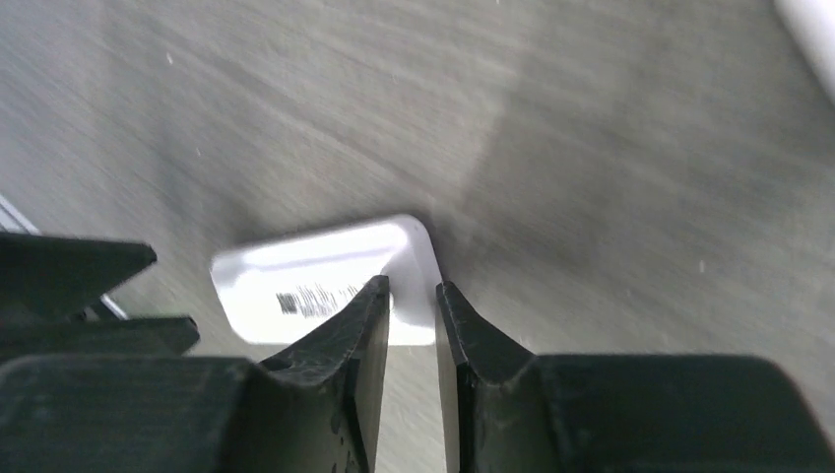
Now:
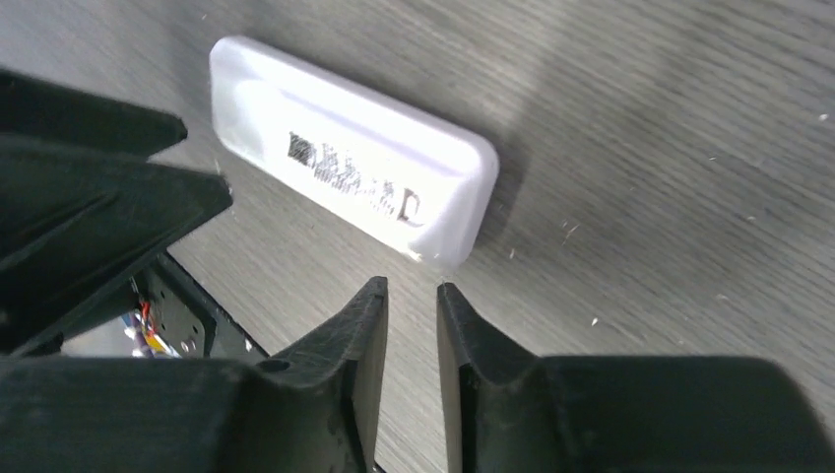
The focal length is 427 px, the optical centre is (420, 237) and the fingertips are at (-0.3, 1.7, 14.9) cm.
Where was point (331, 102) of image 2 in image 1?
[297, 254]
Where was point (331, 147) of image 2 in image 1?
[304, 286]
